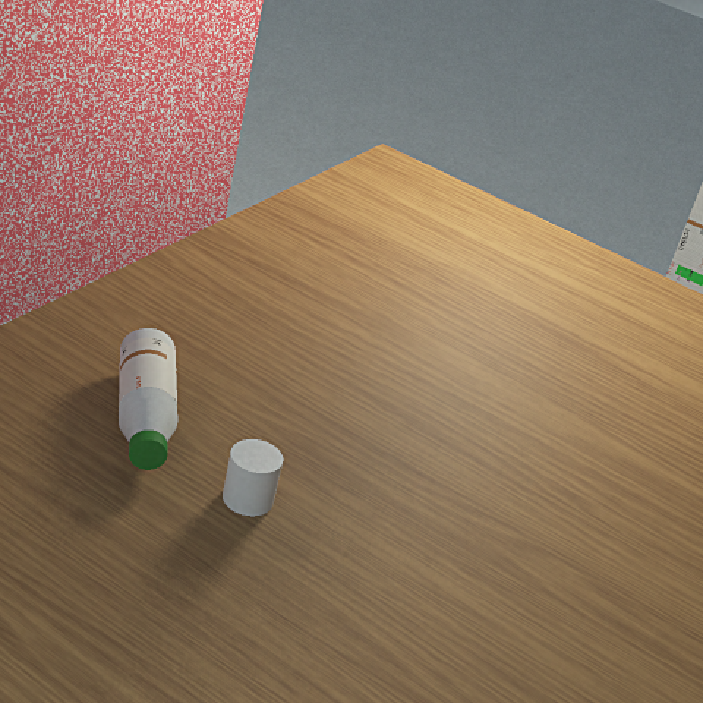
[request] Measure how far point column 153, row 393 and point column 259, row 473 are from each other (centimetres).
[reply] 11.7
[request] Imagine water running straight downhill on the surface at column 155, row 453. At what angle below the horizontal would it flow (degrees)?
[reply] 89
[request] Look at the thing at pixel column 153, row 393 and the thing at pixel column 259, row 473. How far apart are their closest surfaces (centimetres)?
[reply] 4.8
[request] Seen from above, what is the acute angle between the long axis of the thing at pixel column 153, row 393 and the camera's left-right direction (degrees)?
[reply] 83
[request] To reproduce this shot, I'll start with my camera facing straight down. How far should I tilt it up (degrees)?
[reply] 57
